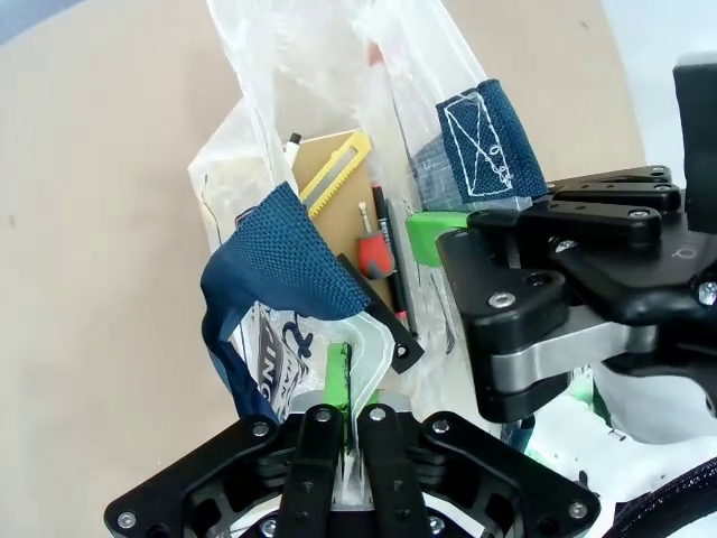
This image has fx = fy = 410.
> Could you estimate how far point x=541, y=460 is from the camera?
about 64.9 centimeters
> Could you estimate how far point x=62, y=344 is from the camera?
about 32.6 centimeters
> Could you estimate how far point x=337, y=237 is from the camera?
about 38.0 centimeters
